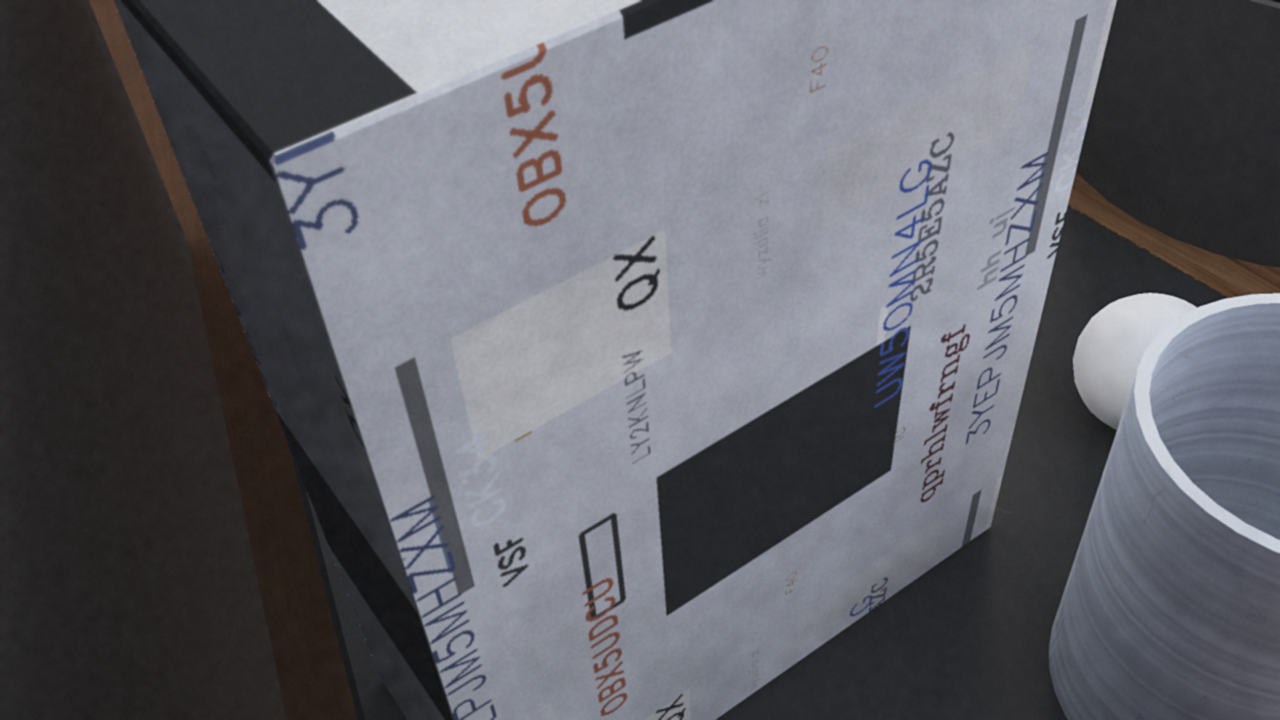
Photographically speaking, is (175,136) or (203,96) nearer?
(203,96)

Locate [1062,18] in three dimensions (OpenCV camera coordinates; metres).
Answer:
(0.079, -0.064, 0.237)

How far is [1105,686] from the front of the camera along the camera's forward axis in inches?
11.83

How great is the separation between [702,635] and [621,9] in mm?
167

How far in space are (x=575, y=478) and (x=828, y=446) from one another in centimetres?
7.3

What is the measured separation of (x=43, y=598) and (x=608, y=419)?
38.5cm

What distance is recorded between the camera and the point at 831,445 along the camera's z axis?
0.280 m

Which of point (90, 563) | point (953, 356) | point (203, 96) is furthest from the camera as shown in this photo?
point (90, 563)

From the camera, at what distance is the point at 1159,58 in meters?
0.413

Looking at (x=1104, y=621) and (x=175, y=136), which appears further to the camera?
(x=1104, y=621)

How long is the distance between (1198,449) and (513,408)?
0.196 meters

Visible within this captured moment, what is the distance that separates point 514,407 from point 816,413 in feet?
0.274

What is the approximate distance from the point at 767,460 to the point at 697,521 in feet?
0.064

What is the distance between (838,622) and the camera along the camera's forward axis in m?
0.340

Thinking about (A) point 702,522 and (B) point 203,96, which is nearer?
(B) point 203,96

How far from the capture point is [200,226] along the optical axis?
160.5cm

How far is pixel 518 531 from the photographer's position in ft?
0.749

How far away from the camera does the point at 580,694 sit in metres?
0.277

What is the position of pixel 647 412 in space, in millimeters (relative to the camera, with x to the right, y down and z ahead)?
(1, 10, 231)

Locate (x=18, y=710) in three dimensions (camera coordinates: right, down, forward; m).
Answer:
(-0.218, 0.123, 0.445)

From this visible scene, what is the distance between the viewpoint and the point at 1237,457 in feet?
1.046

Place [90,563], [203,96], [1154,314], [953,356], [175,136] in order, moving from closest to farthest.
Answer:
1. [203,96]
2. [175,136]
3. [953,356]
4. [1154,314]
5. [90,563]

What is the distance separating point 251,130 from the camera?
0.519 ft
